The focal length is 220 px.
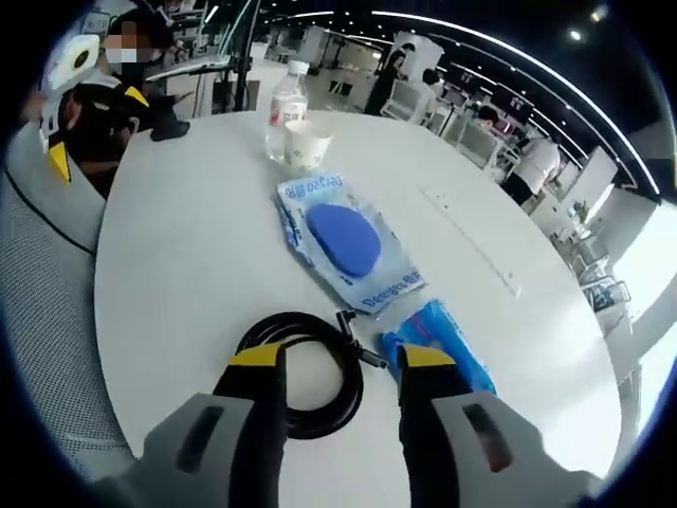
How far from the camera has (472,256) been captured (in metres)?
0.35

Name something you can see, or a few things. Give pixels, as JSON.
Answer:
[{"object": "cable coil", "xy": [302, 384]}]

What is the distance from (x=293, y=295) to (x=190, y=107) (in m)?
1.93

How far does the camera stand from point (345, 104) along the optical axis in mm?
3647

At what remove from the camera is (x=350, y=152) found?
18.15 inches

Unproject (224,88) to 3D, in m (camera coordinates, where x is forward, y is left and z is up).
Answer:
(1.279, 0.951, 1.313)

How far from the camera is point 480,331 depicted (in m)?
0.25

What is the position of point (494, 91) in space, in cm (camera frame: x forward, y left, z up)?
(189.2, -205.0, 212.4)

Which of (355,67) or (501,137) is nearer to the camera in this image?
(501,137)

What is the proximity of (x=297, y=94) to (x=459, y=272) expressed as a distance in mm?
370

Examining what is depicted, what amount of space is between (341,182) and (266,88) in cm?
188.5

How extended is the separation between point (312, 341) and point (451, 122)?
3.60 metres

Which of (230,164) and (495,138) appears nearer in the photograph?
(230,164)

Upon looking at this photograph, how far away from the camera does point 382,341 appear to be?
203 millimetres

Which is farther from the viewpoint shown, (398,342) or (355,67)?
(355,67)

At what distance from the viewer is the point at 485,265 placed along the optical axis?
0.34 metres

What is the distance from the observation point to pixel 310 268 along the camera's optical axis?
24.2 cm

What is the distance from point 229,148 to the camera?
1.164 feet
